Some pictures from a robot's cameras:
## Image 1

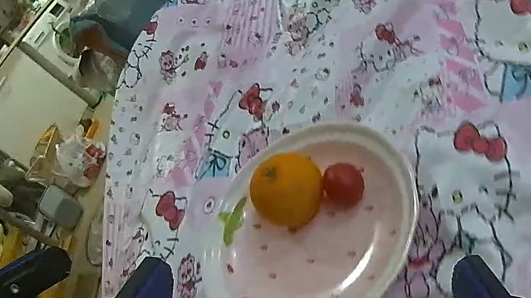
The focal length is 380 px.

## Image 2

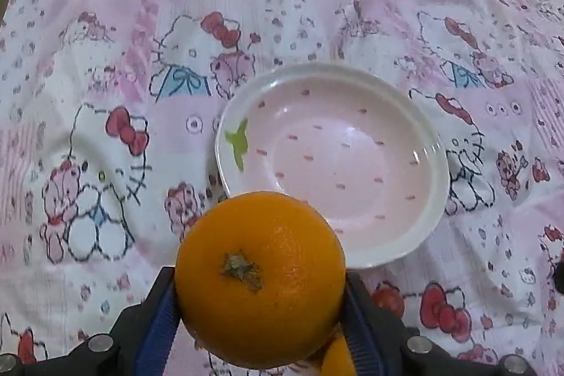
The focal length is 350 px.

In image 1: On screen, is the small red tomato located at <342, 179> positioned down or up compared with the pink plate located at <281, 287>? Up
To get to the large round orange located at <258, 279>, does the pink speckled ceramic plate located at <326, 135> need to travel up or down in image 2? Down
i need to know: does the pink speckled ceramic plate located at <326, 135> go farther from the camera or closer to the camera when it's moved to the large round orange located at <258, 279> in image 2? Closer
